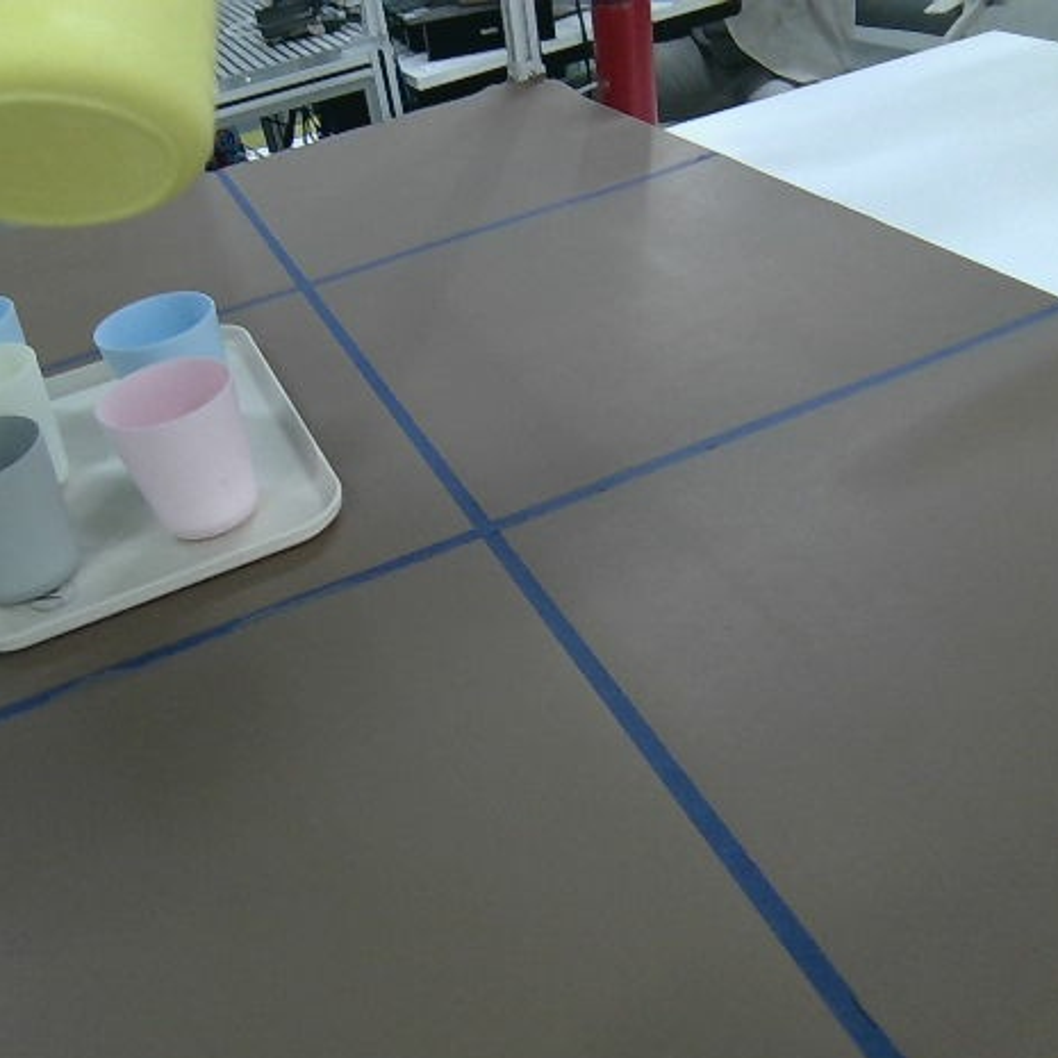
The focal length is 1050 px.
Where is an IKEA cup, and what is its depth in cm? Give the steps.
Pixel: (174, 324)
Opposite edges: (94, 342), (217, 321)
Size in pixels = √((217 − 94)² + (342 − 321)²) = 125 px
Real size ≈ 8.0 cm
Depth = focal length × real size ÷ size in pixels = 1050 × 8.0 ÷ 125 = 67.2 cm
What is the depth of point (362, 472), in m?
0.64
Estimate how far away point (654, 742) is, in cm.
43.4
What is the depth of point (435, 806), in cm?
42.6
